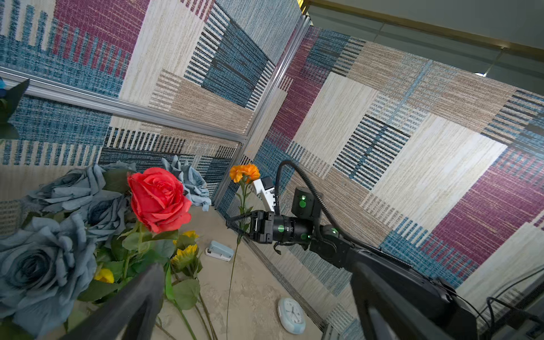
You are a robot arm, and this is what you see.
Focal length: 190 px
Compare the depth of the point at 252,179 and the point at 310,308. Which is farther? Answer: point at 310,308
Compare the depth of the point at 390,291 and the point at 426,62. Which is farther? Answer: point at 426,62
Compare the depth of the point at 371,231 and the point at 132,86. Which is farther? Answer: point at 371,231
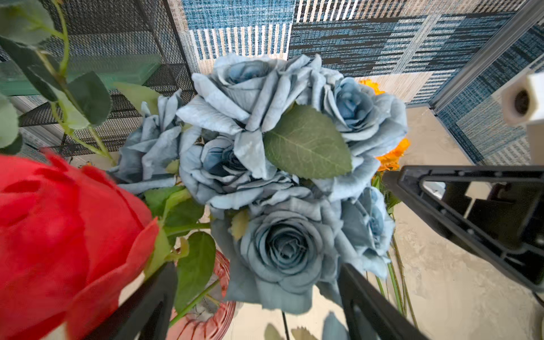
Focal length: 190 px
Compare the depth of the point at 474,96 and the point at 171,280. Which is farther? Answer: point at 474,96
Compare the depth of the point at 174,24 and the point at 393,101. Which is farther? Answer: point at 174,24
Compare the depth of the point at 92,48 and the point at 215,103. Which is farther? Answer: point at 92,48
